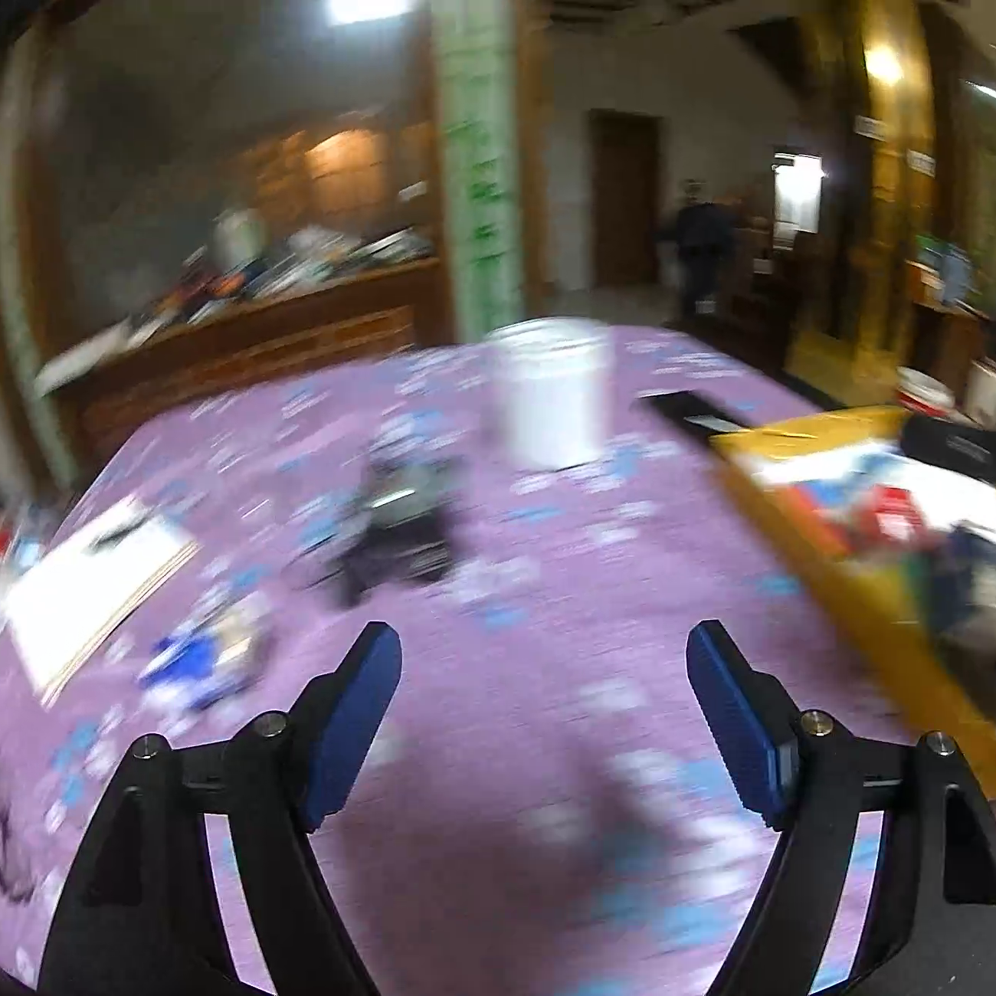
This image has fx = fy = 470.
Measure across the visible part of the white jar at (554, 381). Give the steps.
True size ~ 12.9 cm
Opposite edges: (547, 318), (566, 469)
Size in pixels = sqrt((566 - 547)**2 + (469 - 318)**2) = 152 px
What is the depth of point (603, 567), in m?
0.29
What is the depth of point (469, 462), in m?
0.40
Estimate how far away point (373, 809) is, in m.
0.17
